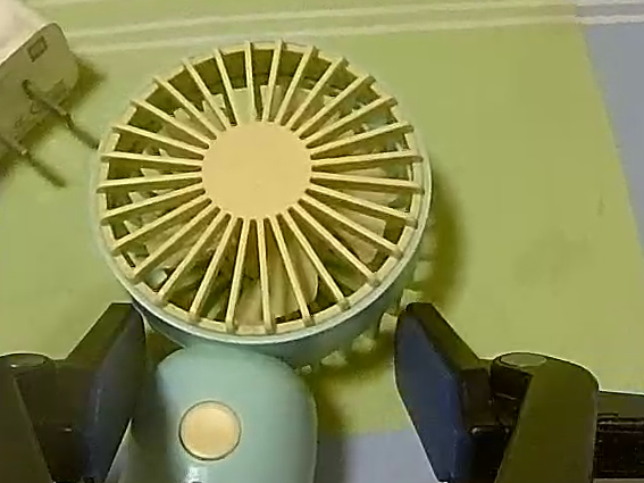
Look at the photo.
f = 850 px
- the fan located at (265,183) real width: 2.2 inches
